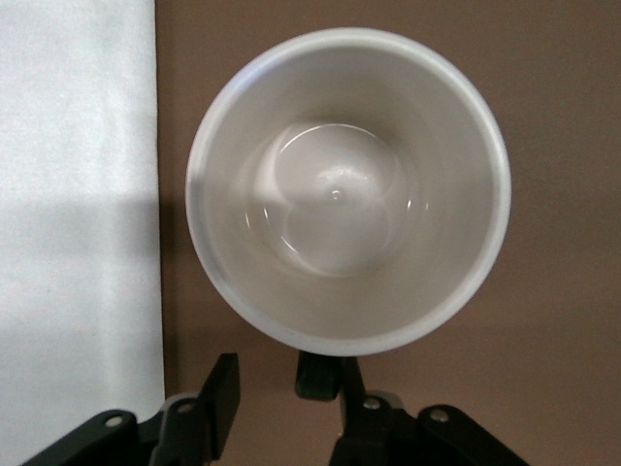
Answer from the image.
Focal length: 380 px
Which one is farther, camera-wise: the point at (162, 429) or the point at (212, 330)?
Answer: The point at (212, 330).
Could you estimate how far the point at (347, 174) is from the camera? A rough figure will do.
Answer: Roughly 0.19 meters.
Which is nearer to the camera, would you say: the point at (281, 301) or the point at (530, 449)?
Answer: The point at (281, 301).
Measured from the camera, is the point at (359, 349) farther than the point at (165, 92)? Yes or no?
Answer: No.
